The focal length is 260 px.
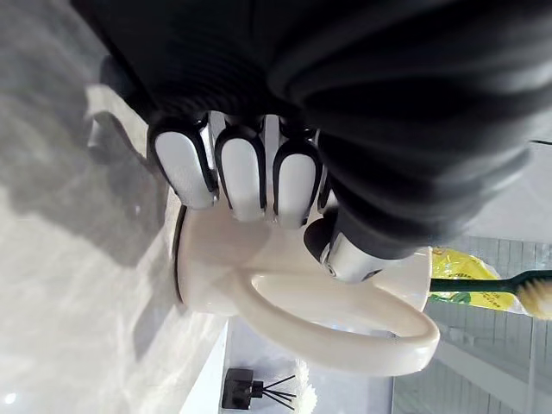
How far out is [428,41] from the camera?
0.04 meters

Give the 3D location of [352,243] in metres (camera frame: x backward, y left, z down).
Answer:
(-0.089, -0.023, 0.009)

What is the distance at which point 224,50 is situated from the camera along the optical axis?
6.5 centimetres

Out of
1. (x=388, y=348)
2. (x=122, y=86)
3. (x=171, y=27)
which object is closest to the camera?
(x=171, y=27)

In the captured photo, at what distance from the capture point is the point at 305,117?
0.07 m

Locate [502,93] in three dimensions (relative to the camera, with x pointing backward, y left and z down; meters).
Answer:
(-0.045, -0.038, -0.022)

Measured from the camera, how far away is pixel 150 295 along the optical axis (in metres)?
0.12

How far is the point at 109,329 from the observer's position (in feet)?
0.31

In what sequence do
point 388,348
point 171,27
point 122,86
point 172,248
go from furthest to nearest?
point 172,248, point 388,348, point 122,86, point 171,27

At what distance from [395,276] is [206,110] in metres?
0.12

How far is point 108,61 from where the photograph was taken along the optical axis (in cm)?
7.4

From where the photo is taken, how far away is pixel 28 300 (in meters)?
0.06

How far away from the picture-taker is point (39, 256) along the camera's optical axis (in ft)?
0.21

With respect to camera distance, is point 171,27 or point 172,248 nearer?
point 171,27

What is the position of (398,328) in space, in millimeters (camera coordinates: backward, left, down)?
(-126, -55, 53)

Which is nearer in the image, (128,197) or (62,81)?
(62,81)

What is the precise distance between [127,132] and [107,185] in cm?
1.9

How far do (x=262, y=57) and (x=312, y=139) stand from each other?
31mm

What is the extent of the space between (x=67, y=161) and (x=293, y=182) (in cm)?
6.6

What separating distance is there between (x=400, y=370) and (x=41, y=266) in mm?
121

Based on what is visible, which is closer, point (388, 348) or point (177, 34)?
point (177, 34)

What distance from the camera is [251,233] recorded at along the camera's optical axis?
143mm
